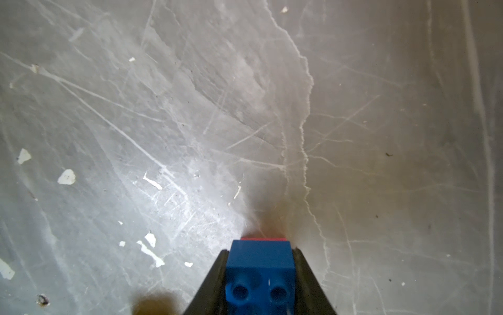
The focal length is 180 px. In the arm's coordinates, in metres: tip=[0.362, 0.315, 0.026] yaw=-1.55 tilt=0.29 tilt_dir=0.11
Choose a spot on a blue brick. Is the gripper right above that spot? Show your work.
Blue brick: pixel (261, 263)
Where the gripper would land: (257, 259)
Offset right in the picture ≈ 0.002 m
Offset up in the picture ≈ 0.013 m, after correcting for the viewing angle (in raw pixels, the point is below the landing spot)
Picture right, in the arm's axes = (cos(yaw), sin(yaw)) = (cos(-1.55), sin(-1.55)) = (0.021, -1.000)
Picture up, in the arm's axes = (-sin(yaw), cos(yaw)) = (1.000, 0.021)
Move = offset right * picture right + offset up * picture up = 0.002 * (0.021, -1.000) + 0.013 * (1.000, 0.021) = (0.013, -0.002) m
Target = tip + move = (0.362, 0.315) + (0.013, -0.002) = (0.375, 0.313) m
Length of the move = sqrt(0.013^2 + (-0.002)^2) = 0.013 m
Lined up (within 0.02 m)? 0.013 < 0.02, so yes
